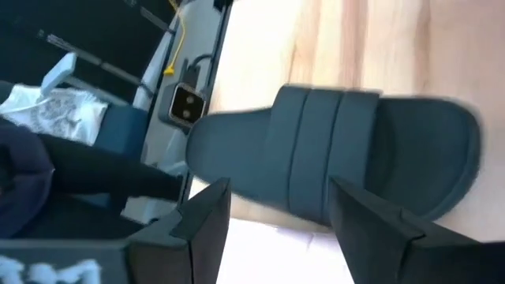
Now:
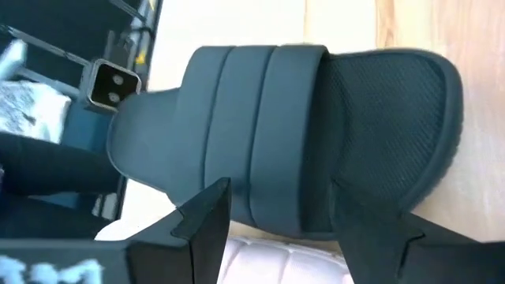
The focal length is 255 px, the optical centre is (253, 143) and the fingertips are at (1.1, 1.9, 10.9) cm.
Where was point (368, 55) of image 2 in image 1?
[410, 100]
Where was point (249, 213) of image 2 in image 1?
[323, 212]
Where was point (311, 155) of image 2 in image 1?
[370, 172]
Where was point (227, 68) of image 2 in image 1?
[308, 104]
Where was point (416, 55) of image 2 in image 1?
[449, 105]
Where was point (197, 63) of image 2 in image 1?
[284, 99]
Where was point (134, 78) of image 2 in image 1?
[201, 99]
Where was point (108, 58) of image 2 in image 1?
[181, 82]
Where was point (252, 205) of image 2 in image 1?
[325, 206]
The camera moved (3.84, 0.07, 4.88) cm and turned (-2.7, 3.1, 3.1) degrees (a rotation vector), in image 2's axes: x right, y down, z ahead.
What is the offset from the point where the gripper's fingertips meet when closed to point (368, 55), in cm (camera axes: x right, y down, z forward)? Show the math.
In image 1: (410, 100)
Lens distortion: small
Without the rotation = (410, 100) rotated by (2.7, -3.1, -3.1) degrees = (390, 81)
Parallax in y = 81 - 55 = 26 px
Pixels from centre = 81 - 143 = -62 px
Depth = (focal length * move down - pixels from centre * move ahead) / parallax = (255 * 0.07 - (-62) * 4.88) / 26 = (17.85 - (-302.56)) / 26 = 320.41 / 26 = 12.3 cm
Right of the camera = (x - centre x) * depth / focal length = (368 - 253) * 12.3 / 255 = 5.5 cm
Down from the camera = (y - centre y) * depth / focal length = (55 - 143) * 12.3 / 255 = -4.2 cm
Offset = (right, down, depth) - fingertips = (5.5, -4.2, 12.3) - (1.1, 1.9, 10.9) = (4.4, -6.1, 1.4) cm
If I closed now, would that point be between the fingertips? no
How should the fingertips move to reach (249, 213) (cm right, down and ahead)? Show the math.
In image 1: (323, 212)
Lens distortion: small
Without the rotation = (323, 212) rotated by (2.7, -3.1, -3.1) degrees = (311, 195)
Parallax in x = 311 - 249 = 62 px
Pixels from centre = 311 - 253 = 58 px
Depth = (focal length * move right - pixels from centre * move ahead) / parallax = (255 * 3.84 - 58 * 4.88) / 62 = (979.2 - 283.04) / 62 = 696.16 / 62 = 11.2 cm
Right of the camera = (x - centre x) * depth / focal length = (249 - 253) * 11.2 / 255 = -0.2 cm
Down from the camera = (y - centre y) * depth / focal length = (213 - 143) * 11.2 / 255 = 3.1 cm
Offset = (right, down, depth) - fingertips = (-0.2, 3.1, 11.2) - (1.1, 1.9, 10.9) = (-1.3, 1.2, 0.3) cm
If I closed now, would that point be between the fingertips? maybe
